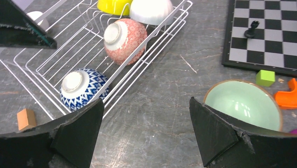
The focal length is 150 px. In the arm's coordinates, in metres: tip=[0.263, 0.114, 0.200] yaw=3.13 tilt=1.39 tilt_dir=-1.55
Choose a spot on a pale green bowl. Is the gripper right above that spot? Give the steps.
Pale green bowl: pixel (243, 104)
Spot straight below the gripper: (162, 136)
Offset right in the image ≈ 0.157 m
Offset up in the image ≈ 0.044 m
Image right, in the arm's axes = (cos(yaw), sin(yaw)) = (cos(3.13), sin(3.13)) = (-1.000, 0.012)
Image up, in the arm's axes = (-sin(yaw), cos(yaw)) = (-0.012, -1.000)
Move = offset right × image right + offset up × image up = 0.157 × (-1.000, 0.012) + 0.044 × (-0.012, -1.000) = (-0.158, -0.042) m
Goal = tip + move = (0.263, 0.114) + (-0.158, -0.042) = (0.105, 0.072) m
Length of the move = √((-0.158)² + (-0.042)²) = 0.163 m
Lined up (within 0.02 m)? 0.163 ≥ 0.02, so no
